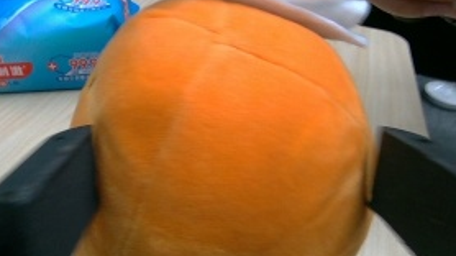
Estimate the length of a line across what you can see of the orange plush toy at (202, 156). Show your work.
Physical span ≈ 6.9 cm
Opposite edges: (97, 156), (371, 156)
Span in the image = 371 - 97 = 274 px
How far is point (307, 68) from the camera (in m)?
0.085
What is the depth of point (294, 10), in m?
0.108
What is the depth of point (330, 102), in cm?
8.4
